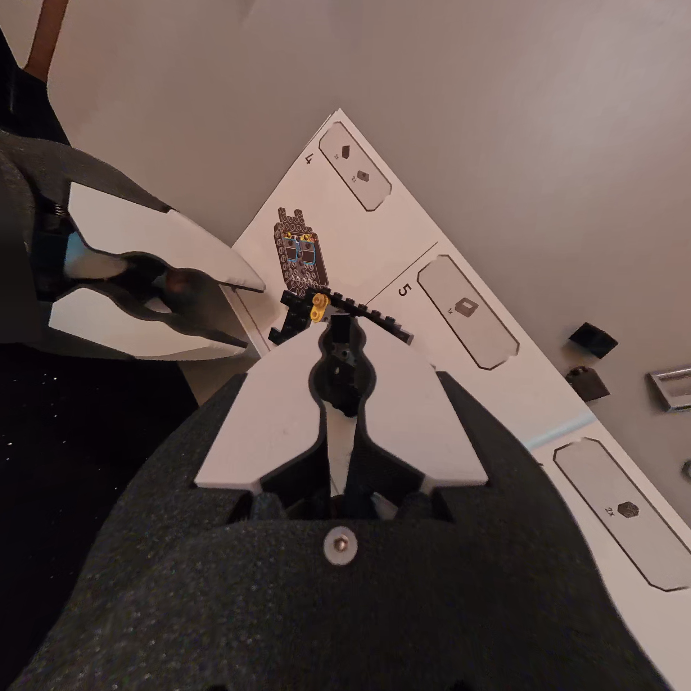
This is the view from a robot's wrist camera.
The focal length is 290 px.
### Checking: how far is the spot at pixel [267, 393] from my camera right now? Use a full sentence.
In camera coordinates, the spot at pixel [267, 393] has a depth of 0.087 m.

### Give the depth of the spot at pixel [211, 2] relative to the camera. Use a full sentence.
The z-distance from the camera to the spot at pixel [211, 2] is 0.196 m.

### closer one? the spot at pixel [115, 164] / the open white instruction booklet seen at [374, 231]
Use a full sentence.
Of the spot at pixel [115, 164] and the open white instruction booklet seen at [374, 231], the lower depth value goes to the open white instruction booklet seen at [374, 231].

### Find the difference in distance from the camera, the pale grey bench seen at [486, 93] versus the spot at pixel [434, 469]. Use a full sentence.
Depth-wise, the pale grey bench seen at [486, 93] exceeds the spot at pixel [434, 469] by 0.057 m.

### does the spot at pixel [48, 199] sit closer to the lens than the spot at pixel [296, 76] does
yes

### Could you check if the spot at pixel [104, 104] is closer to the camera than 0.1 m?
no

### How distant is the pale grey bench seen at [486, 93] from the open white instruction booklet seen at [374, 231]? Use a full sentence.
Between the open white instruction booklet seen at [374, 231] and the pale grey bench seen at [486, 93], the distance is 0.071 m.

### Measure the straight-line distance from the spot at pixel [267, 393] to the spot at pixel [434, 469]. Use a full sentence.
Measured in 3D, the distance from the spot at pixel [267, 393] to the spot at pixel [434, 469] is 0.051 m.

